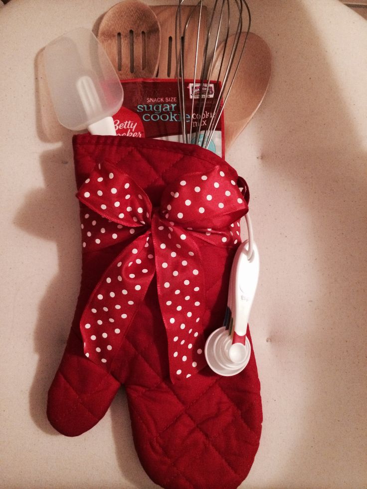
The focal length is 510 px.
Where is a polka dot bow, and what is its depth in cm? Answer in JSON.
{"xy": [153, 256], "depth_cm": 45.5}
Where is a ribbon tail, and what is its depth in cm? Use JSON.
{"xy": [117, 300], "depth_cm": 45.3}
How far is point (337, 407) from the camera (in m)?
0.50
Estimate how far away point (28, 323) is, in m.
0.50
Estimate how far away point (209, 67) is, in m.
0.54
